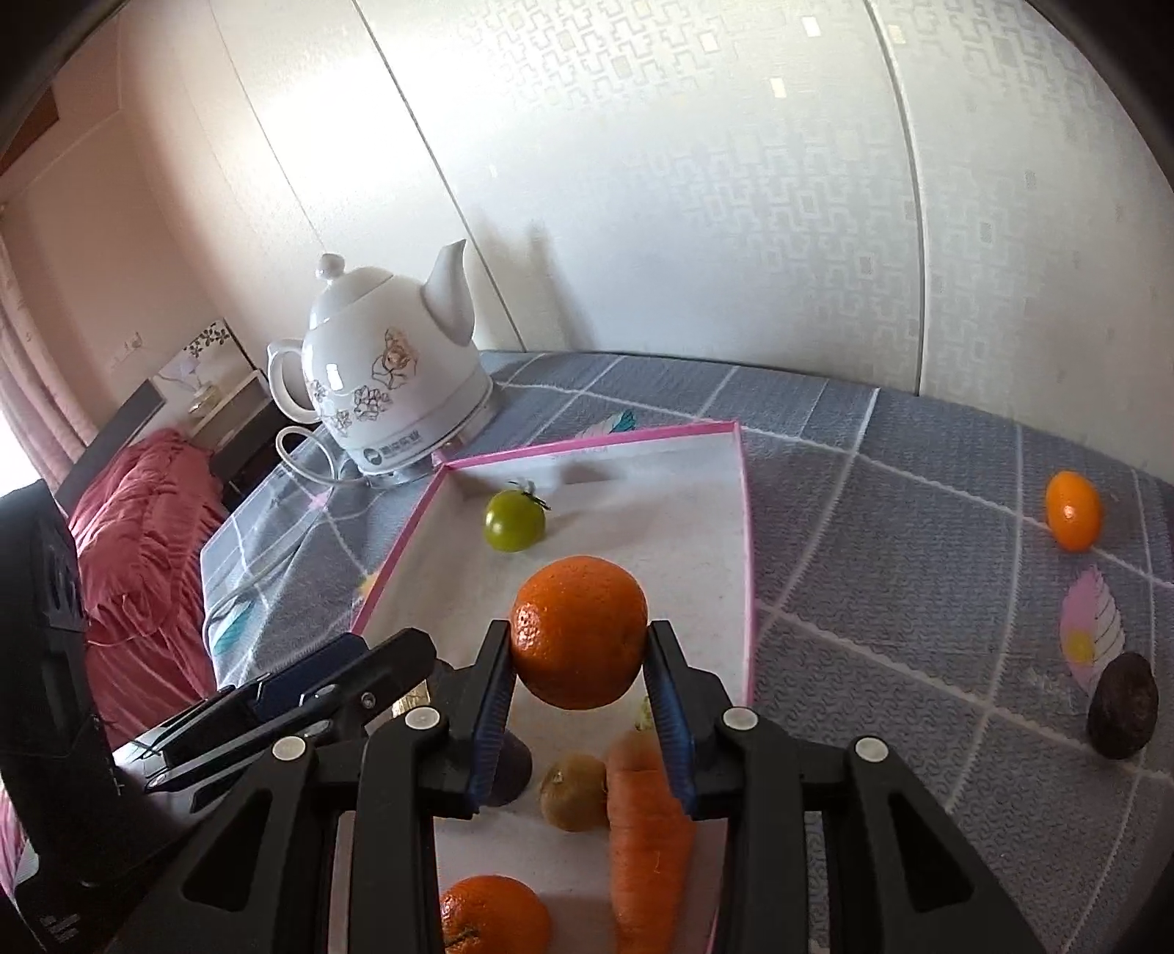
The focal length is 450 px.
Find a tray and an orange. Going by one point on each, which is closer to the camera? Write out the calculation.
Tray: pixel (654, 501), depth ~ 23.6 cm
Orange: pixel (580, 614), depth ~ 10.5 cm
Depths: 10.5 < 23.6
Answer: orange
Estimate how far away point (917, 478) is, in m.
0.183
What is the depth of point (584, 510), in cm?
25.1
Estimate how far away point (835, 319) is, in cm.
23.6
